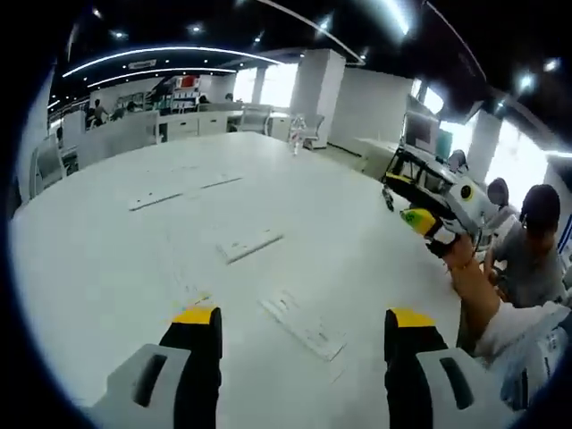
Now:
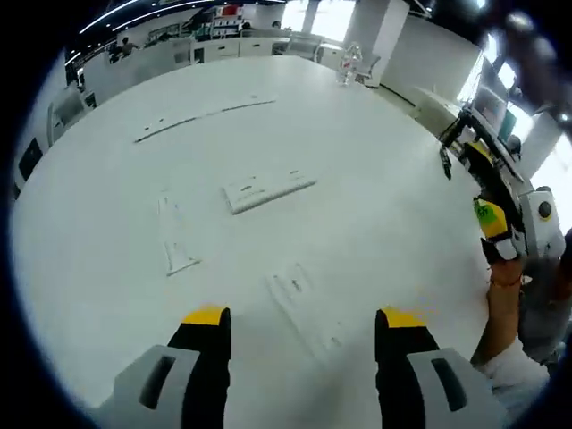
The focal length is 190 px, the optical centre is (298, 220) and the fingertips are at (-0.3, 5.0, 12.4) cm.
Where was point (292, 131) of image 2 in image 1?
[260, 202]
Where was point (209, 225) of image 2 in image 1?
[212, 271]
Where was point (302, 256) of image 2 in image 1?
[288, 284]
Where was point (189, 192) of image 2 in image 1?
[190, 250]
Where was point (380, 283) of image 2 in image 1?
[354, 296]
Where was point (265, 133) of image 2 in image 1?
[240, 205]
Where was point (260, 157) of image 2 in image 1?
[239, 223]
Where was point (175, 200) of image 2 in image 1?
[179, 256]
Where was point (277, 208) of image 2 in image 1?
[261, 257]
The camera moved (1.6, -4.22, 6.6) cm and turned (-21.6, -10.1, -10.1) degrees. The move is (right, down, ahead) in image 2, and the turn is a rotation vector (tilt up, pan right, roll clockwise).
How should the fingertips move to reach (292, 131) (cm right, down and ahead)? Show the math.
Match in image 1: (260, 202)
Lens distortion: too large to triangulate
Depth by eye ~ 27.7 cm
Right of the camera ~ -1.0 cm
Down from the camera ~ -14.1 cm
Offset = (right, down, depth) - fingertips = (-1.0, -14.1, 27.7) - (-0.3, 5.0, 12.4) = (-0.7, -19.1, 15.3) cm
Between the fingers? no
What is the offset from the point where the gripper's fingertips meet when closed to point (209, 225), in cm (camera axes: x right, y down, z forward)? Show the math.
Match in image 1: (212, 271)
Lens distortion: too large to triangulate
Depth by eye ~ 17.0 cm
Right of the camera ~ -8.7 cm
Down from the camera ~ 0.5 cm
Offset = (right, down, depth) - fingertips = (-8.7, 0.5, 17.0) - (-0.3, 5.0, 12.4) = (-8.4, -4.5, 4.6) cm
Between the fingers? no
